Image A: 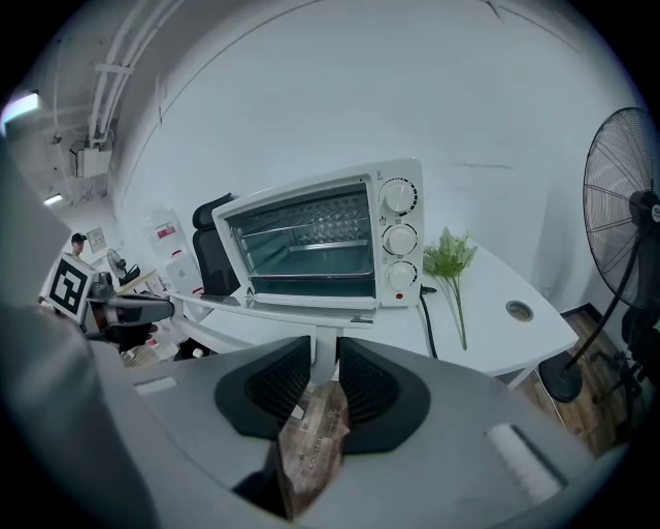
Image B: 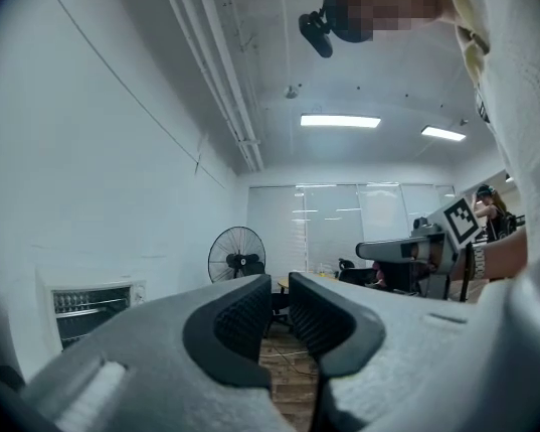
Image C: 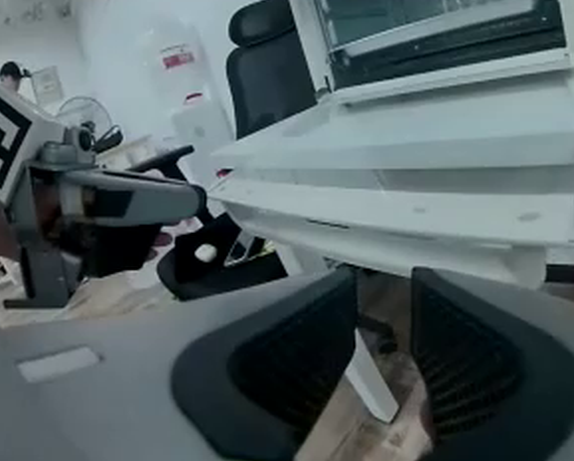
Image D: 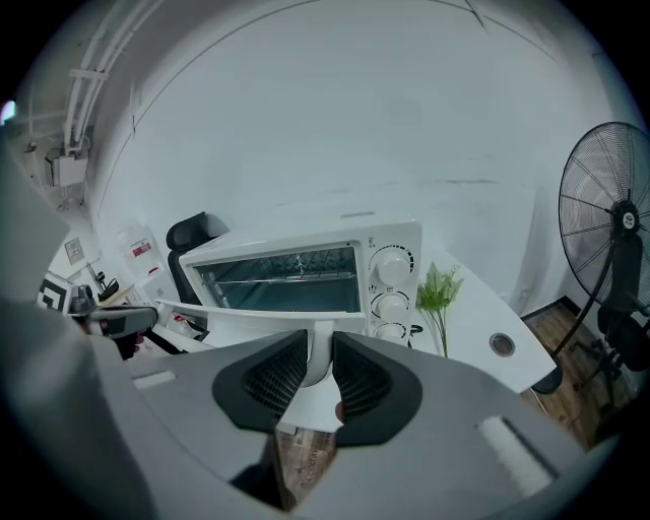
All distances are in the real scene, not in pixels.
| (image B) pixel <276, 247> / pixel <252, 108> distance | 96.2 in |
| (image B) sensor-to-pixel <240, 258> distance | 67.3 in |
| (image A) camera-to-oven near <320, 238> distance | 20.6 in |
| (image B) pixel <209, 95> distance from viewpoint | 69.4 in |
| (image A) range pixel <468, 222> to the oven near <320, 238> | 25.7 in |
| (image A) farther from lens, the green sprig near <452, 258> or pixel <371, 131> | Pixel <371, 131> |
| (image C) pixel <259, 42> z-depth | 37.6 in |
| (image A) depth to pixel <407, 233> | 8.2 in |
